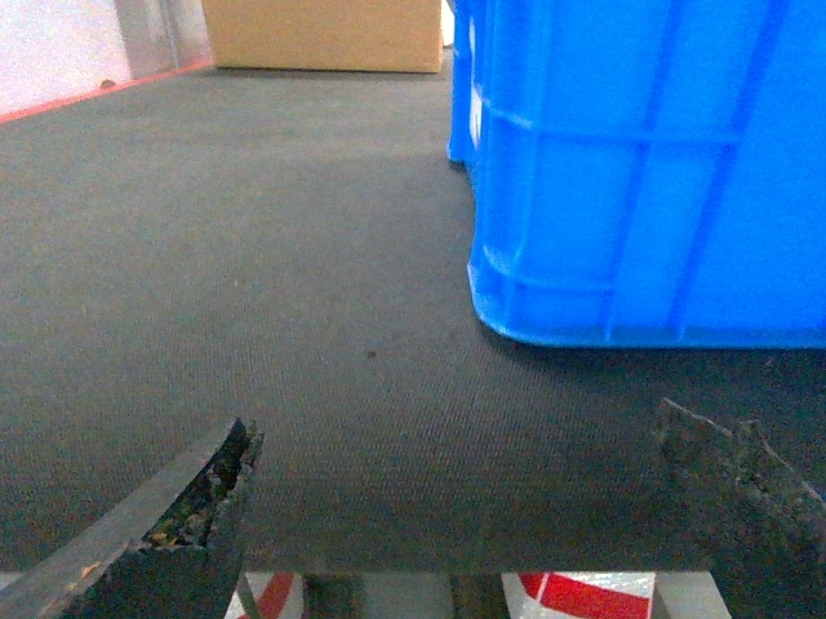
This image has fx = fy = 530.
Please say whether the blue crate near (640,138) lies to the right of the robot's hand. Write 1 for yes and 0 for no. 1
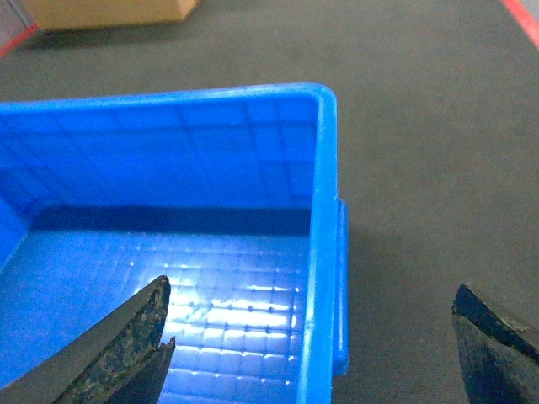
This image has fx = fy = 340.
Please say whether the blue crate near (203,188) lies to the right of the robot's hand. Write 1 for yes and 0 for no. 0
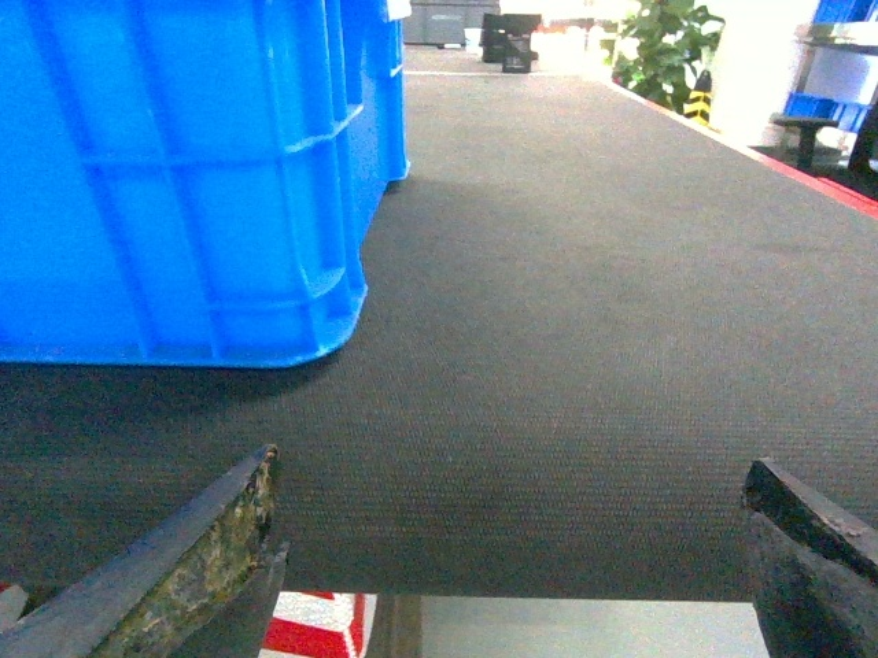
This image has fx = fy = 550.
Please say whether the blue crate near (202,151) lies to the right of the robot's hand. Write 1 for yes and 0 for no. 0
